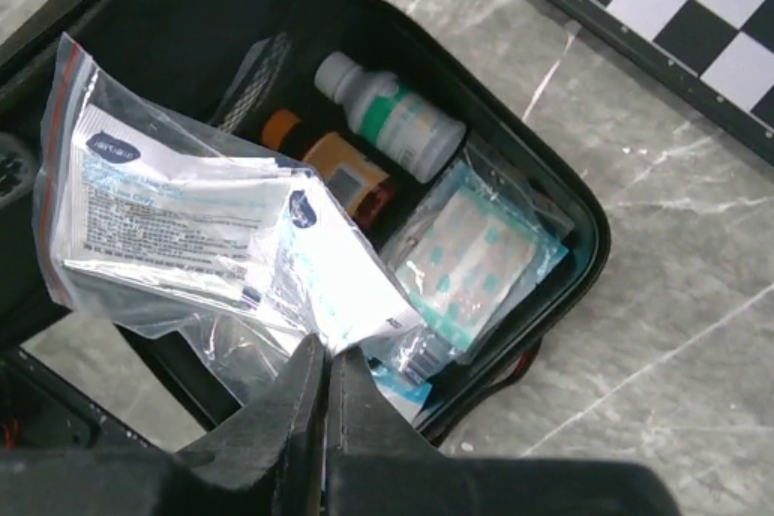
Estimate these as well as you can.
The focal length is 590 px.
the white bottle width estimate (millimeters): 40
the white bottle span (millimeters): 106
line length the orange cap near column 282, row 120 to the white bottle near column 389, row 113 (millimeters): 75
